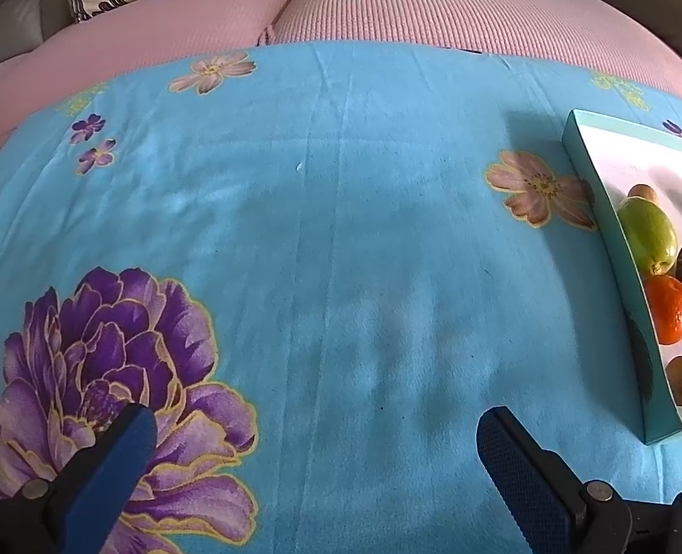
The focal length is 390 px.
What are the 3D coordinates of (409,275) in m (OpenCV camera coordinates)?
(0.035, -0.001, 0.197)

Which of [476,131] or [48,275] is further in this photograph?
[476,131]

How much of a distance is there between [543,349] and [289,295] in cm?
13.1

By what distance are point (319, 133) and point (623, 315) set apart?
0.233 meters

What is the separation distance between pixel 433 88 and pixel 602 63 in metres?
0.305

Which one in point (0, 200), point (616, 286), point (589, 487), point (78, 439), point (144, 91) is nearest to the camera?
point (589, 487)

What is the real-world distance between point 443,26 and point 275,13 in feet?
1.044

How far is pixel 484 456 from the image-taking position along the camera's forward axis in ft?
0.339

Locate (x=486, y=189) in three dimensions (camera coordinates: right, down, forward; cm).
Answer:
(9.4, -5.6, 23.2)

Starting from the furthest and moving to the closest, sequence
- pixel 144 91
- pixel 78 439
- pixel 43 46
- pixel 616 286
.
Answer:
pixel 43 46 → pixel 144 91 → pixel 616 286 → pixel 78 439

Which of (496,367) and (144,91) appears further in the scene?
(144,91)

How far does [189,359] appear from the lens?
17.4cm

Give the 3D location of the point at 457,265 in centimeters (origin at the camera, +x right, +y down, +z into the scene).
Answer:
(6.2, -0.7, 20.0)

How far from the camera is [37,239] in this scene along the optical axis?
0.741 feet

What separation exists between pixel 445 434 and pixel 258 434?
81 mm

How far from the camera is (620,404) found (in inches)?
5.93

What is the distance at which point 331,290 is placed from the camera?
0.634 feet

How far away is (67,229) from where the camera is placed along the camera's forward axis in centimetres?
23.0

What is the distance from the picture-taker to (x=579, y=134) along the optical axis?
21.9cm

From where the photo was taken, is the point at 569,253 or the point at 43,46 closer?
the point at 569,253

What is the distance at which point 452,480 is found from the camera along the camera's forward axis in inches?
5.57

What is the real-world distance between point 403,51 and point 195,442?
367mm

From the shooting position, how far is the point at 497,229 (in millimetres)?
213
